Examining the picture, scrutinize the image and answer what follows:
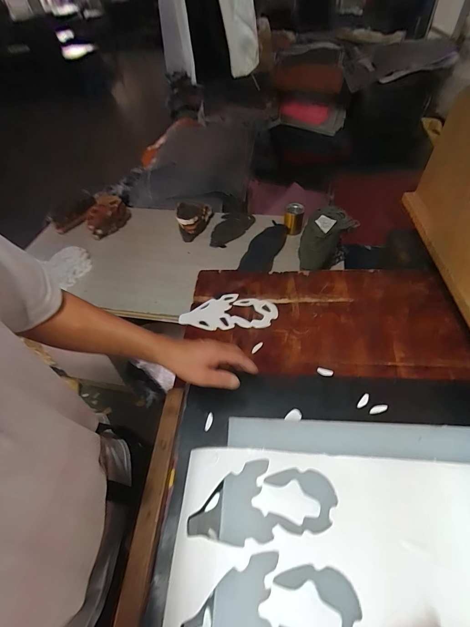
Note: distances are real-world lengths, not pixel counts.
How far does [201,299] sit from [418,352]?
505 mm

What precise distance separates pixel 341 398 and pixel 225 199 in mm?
1457

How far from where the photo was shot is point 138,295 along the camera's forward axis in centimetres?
100.4

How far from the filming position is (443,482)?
1.479 feet

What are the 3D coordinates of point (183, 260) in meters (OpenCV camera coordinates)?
(-0.185, -0.190, 1.106)

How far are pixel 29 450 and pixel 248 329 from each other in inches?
19.57

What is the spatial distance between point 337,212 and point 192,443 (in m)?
0.800

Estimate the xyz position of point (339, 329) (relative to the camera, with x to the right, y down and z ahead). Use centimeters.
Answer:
(23.1, 3.6, 68.6)

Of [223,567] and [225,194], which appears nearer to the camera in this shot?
[223,567]

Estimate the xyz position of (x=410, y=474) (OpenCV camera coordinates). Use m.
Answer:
(0.262, 0.241, 0.462)

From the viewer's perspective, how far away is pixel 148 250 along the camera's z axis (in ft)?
3.812

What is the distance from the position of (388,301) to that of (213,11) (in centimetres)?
75.9

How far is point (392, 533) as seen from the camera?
419 millimetres

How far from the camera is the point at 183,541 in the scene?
0.444 metres

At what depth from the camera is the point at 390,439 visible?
50.1 centimetres

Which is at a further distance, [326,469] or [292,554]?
[326,469]

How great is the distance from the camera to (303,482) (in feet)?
1.552

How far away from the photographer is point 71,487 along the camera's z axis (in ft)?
1.136

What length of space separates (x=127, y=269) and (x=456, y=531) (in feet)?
3.499

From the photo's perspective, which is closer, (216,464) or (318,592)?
(318,592)

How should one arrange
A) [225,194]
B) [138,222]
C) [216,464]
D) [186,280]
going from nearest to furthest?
[216,464] < [186,280] < [138,222] < [225,194]

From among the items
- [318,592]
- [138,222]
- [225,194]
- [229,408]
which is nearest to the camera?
[318,592]

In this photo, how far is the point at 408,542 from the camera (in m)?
0.408
